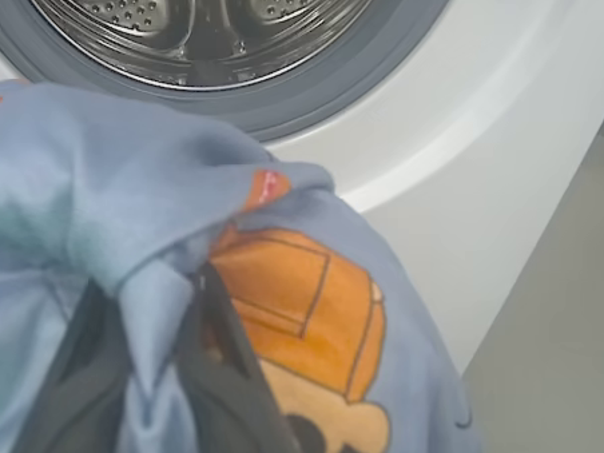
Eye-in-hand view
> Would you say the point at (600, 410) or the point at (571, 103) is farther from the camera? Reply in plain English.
The point at (600, 410), by depth.
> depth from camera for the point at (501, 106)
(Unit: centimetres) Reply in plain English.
The point at (501, 106) sits about 45.8 cm away.
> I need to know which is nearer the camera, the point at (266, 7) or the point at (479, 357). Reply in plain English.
The point at (266, 7) is nearer the lens.
